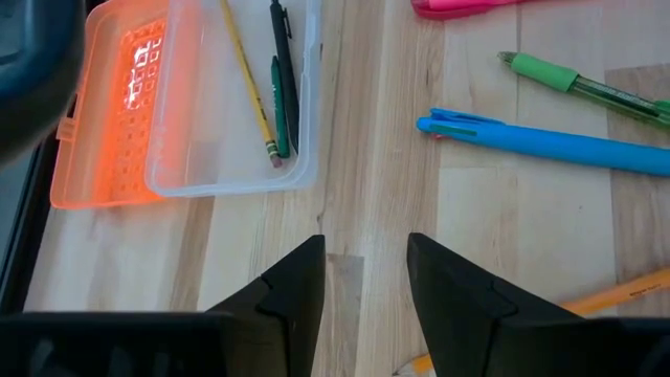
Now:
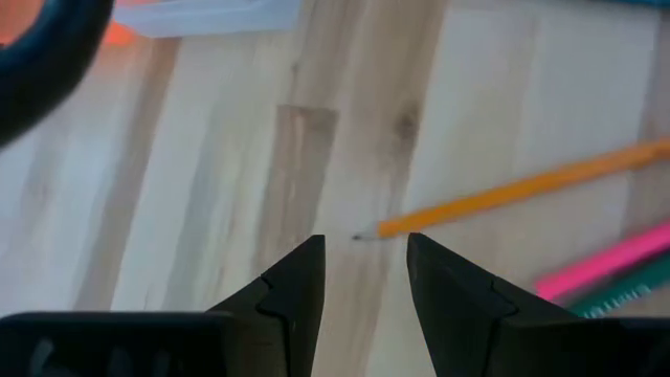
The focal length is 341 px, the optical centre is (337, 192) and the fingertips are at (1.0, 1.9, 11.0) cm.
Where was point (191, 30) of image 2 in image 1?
[224, 192]
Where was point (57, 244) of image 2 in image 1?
out of view
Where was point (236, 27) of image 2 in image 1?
[264, 188]
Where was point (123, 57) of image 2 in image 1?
[163, 206]
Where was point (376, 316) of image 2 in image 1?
out of view
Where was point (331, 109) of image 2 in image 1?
[355, 256]
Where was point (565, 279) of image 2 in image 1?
out of view
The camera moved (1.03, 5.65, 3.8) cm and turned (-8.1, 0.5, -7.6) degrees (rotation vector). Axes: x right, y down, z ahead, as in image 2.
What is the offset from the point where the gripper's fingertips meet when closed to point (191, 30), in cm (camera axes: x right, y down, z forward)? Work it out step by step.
Match in image 1: (224, 192)
Lens distortion: small
Without the rotation = (224, 192) rotated by (8.1, -0.5, 7.6) degrees = (223, 128)
Disparity in y = 128 - 30 = 98 px
Pixels from centre = 128 - 192 = -64 px
Depth = (focal length × move down - pixels from centre × move ahead) / disparity = (341 × 5.65 - (-64) × 3.8) / 98 = (1926.65 - (-243.2)) / 98 = 2169.85 / 98 = 22.1 cm
Right of the camera ≈ -9.6 cm
Down from the camera ≈ -10.6 cm
Offset = (right, down, depth) - fingertips = (-9.6, -10.6, 22.1) - (1.0, 1.9, 11.0) = (-10.6, -12.5, 11.1) cm
Between the fingers? no
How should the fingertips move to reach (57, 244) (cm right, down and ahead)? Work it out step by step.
Match in image 1: out of view, so can't triangulate
Depth ≈ 25.5 cm
Right of the camera ≈ -21.3 cm
Down from the camera ≈ 3.9 cm
Offset = (right, down, depth) - fingertips = (-21.3, 3.9, 25.5) - (1.0, 1.9, 11.0) = (-22.3, 2.0, 14.5) cm
Between the fingers? no
